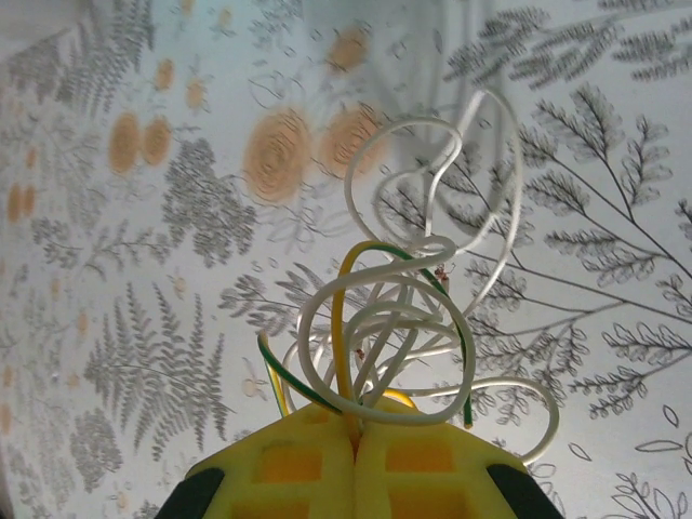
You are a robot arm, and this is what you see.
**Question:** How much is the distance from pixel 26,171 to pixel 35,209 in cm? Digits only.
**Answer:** 4.7

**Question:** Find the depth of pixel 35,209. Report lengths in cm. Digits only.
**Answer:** 36.8

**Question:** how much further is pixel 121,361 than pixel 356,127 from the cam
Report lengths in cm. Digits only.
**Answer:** 9.9

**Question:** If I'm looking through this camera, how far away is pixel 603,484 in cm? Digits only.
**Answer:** 10.9

